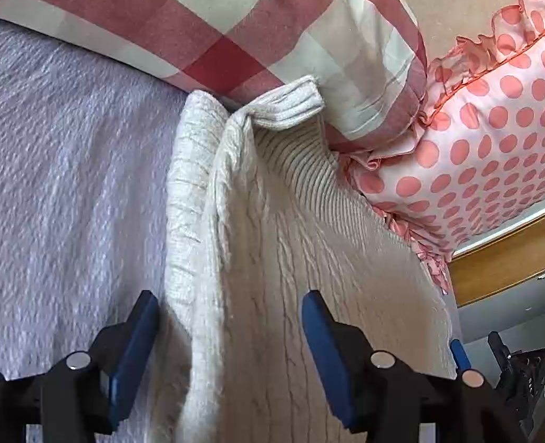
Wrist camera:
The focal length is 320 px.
Prompt: Taking 12 centimeters as the threshold, is the surface at 329,157 beyond it from the camera?
A. No
B. Yes
Response: B

Prompt: Which is the more distant of the surface at 386,218 and the surface at 383,52?
A. the surface at 386,218
B. the surface at 383,52
Response: A

Prompt: Does the camera see the surface at 47,285 at a greater distance than the surface at 353,24?
A. No
B. Yes
Response: A

